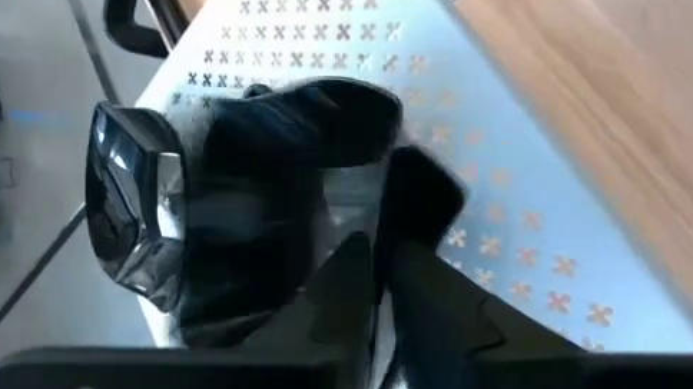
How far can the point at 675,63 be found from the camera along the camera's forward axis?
233mm

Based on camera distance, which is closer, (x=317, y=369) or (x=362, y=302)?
(x=317, y=369)

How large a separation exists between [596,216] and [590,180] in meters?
0.011

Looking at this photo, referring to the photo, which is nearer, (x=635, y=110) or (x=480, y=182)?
(x=480, y=182)

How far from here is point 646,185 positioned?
0.810 ft

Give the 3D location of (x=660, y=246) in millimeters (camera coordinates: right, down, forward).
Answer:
(167, 28, 246)

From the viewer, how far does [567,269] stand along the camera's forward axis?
5.26 inches

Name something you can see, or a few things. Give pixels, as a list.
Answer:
- glossy black mini plate [291,150]

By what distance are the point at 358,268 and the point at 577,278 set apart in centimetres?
8.0

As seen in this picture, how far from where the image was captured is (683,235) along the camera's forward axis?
9.46 inches

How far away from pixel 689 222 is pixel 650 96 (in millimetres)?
68

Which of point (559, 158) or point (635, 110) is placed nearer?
point (559, 158)

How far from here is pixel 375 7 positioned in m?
0.152

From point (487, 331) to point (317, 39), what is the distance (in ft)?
0.428

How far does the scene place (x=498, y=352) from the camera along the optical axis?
0.187ft

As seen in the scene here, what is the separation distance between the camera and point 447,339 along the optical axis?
0.219 ft

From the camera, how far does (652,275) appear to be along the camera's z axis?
12.4cm

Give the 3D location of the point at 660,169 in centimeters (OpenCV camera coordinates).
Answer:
(16.5, -1.3, 24.2)
